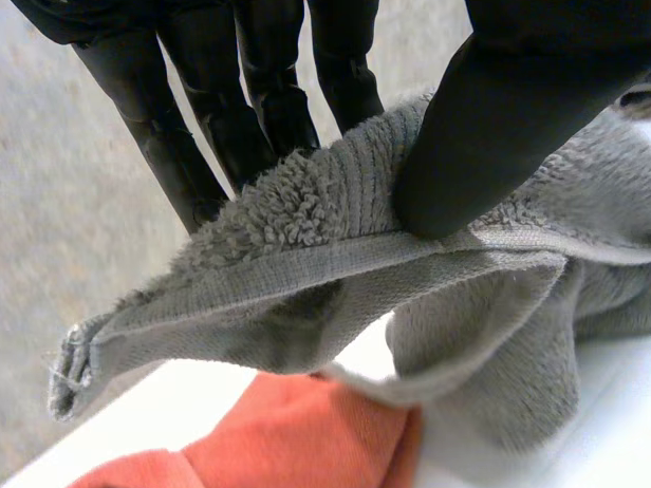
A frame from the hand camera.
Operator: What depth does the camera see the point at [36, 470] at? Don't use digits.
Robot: five hundred fifty millimetres
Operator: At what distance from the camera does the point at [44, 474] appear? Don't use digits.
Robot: five hundred twenty-eight millimetres
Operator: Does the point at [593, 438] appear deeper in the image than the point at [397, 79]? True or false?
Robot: false
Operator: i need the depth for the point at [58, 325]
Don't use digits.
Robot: five hundred eighty-one millimetres
